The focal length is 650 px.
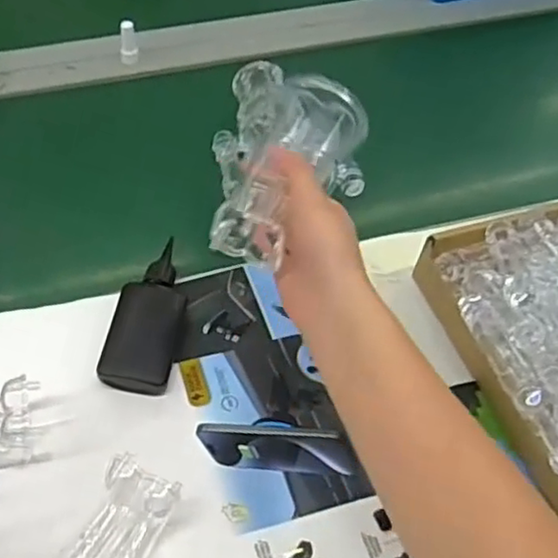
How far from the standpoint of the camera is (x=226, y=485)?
0.465m

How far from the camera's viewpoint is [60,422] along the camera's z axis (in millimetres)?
475

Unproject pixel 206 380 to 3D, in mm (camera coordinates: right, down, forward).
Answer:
(-58, 80, 511)

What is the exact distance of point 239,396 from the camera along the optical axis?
507 millimetres

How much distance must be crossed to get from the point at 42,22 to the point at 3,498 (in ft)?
3.347

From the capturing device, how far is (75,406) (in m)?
0.484

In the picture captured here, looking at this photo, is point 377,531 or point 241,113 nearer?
point 377,531

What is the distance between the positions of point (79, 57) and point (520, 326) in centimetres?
55.5

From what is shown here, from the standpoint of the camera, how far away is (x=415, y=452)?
39.2 cm

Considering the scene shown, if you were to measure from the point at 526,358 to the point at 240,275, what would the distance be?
0.771 feet

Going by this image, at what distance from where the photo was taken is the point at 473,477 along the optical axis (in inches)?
14.88

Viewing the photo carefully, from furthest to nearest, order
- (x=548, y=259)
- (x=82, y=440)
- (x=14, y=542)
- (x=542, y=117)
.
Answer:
(x=542, y=117)
(x=548, y=259)
(x=82, y=440)
(x=14, y=542)

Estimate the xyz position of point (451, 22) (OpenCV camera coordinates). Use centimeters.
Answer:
(22.0, -33.5, 87.8)

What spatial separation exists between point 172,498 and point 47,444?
11.8cm

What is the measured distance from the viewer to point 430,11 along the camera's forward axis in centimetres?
87.0

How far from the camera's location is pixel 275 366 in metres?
0.527

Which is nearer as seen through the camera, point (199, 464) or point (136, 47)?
point (199, 464)

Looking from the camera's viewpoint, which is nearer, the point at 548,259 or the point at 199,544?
the point at 199,544

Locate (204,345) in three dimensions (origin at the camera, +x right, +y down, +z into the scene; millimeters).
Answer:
(-63, 54, 530)

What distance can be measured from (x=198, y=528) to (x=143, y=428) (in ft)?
0.280

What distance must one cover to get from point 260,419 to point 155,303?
0.131m

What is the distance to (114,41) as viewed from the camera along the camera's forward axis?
0.744 metres

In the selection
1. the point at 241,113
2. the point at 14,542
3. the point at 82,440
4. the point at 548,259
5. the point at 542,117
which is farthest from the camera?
the point at 542,117
